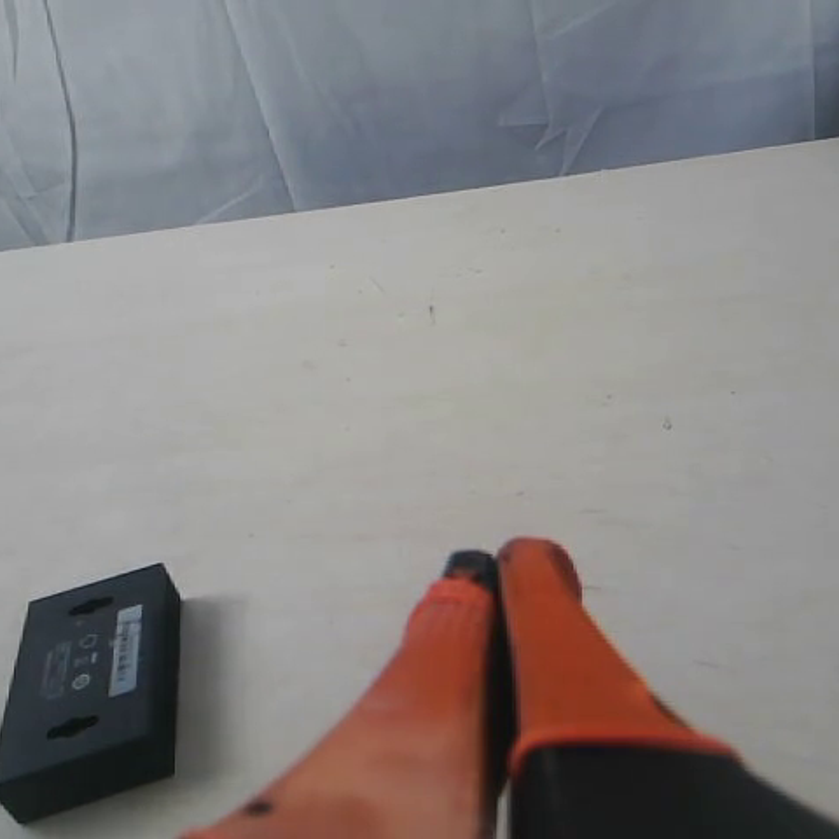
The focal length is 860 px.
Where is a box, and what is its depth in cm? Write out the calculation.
Location: (88, 691)
Opposite edges: (9, 691), (177, 697)
Apparent size = √((177 - 9)² + (697 - 691)²) = 168 px
Actual size ≈ 5.8 cm
Depth = focal length · actual size / apparent size = 860 · 5.8 / 168 = 29.7 cm
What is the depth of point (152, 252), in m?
0.664
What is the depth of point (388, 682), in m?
0.083
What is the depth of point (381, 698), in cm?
8.0
